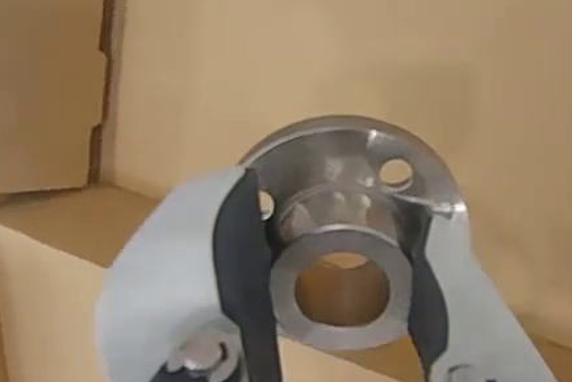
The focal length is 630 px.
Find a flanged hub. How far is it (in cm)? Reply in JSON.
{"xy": [337, 294], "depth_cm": 14.1}
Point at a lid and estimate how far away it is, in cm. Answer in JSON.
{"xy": [51, 349], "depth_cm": 32.3}
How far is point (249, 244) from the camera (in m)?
0.122
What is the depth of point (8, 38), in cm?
27.8
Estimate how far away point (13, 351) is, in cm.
33.4
